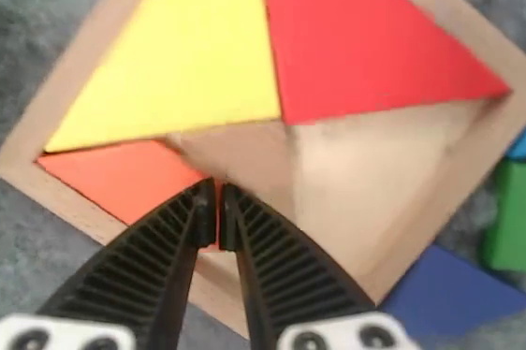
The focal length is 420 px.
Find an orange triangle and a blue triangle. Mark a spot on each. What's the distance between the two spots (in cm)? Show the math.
Orange triangle: at (129, 177), depth ≈ 12.8 cm
Blue triangle: at (445, 298), depth ≈ 14.5 cm
Gap in the image plane ≈ 11.2 cm
Depth gap = 14.5 - 12.8 = 1.7 cm
Distance = √(gap in the image plane² + depth gap²) = √(11.2² + 1.7²) = 11.3 cm
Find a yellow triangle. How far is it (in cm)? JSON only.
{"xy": [189, 65], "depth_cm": 12.2}
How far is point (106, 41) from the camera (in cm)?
12.0
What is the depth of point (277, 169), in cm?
13.2
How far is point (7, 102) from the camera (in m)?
0.133
